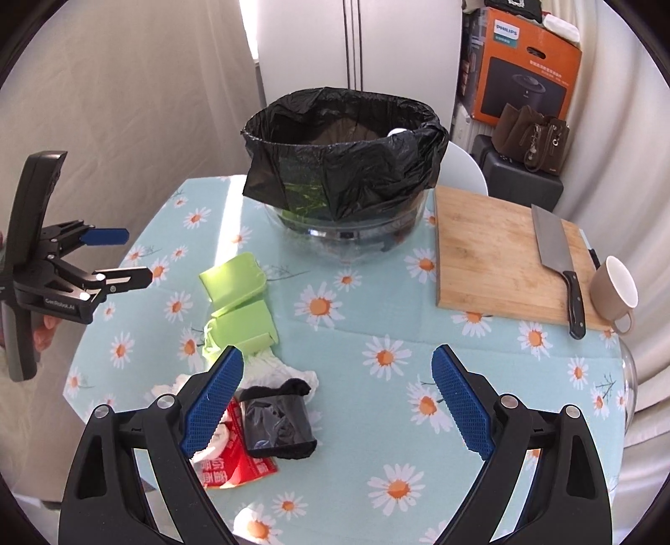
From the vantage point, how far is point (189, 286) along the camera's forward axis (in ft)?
1.167

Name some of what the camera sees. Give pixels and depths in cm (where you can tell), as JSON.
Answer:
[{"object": "green folded carton", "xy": [242, 325], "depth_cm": 29.8}, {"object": "wooden cutting board", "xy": [494, 256], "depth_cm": 33.0}, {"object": "beige mug", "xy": [614, 289]}, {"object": "cleaver", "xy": [557, 256]}, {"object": "red packet", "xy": [239, 465], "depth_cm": 19.9}, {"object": "black wrapper", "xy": [279, 424], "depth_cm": 19.8}]

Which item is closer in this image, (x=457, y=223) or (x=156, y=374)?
(x=156, y=374)

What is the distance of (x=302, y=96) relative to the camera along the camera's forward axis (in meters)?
0.323

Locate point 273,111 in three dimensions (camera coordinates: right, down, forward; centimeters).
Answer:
(-8.6, -23.9, 30.5)

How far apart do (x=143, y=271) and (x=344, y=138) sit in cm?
37.4

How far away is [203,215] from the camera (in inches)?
17.95

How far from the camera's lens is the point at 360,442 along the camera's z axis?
0.228 m

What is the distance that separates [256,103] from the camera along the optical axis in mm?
1088

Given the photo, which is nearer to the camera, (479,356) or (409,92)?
(479,356)

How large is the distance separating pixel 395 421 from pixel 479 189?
17.72 inches

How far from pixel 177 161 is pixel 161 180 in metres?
0.102

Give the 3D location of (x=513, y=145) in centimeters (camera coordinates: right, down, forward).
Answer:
(64.9, -48.2, 66.9)

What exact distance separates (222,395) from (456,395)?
9.2 cm

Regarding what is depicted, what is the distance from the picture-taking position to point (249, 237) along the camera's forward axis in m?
0.404

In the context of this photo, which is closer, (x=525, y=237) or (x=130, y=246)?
(x=525, y=237)

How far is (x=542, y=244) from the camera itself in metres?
0.331

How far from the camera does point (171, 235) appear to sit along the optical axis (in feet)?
1.417
